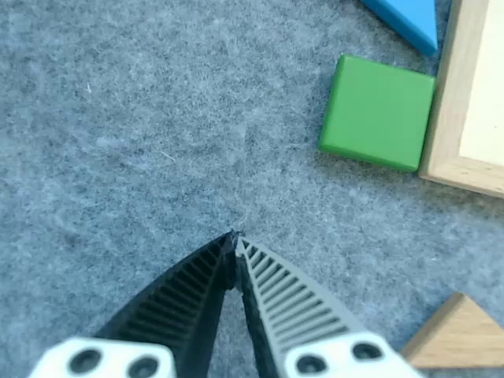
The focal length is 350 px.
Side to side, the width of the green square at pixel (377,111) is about 1.4 inches.
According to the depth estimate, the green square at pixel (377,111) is 4.9 inches from the camera.
